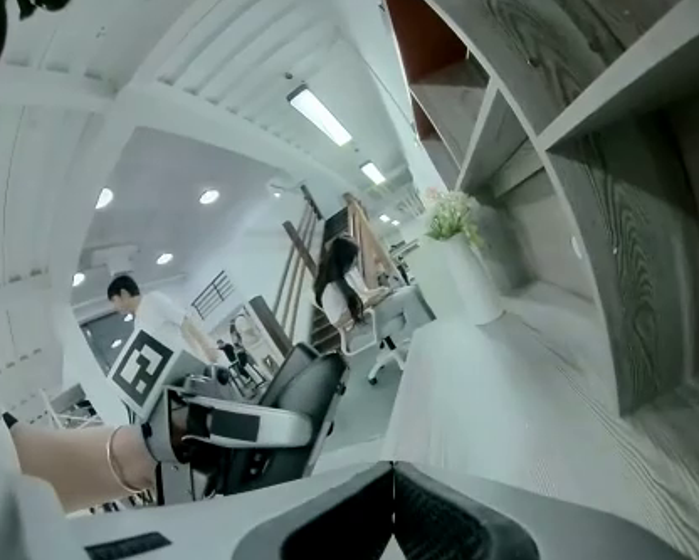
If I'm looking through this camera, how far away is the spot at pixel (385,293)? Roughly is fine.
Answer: 162 centimetres
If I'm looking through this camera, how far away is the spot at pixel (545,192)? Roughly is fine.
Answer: 42 centimetres
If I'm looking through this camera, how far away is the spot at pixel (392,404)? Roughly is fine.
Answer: 129 centimetres
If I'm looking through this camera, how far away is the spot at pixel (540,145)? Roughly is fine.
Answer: 15 centimetres
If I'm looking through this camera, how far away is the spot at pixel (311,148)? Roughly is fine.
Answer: 328 centimetres
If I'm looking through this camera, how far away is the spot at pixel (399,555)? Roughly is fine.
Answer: 15 centimetres
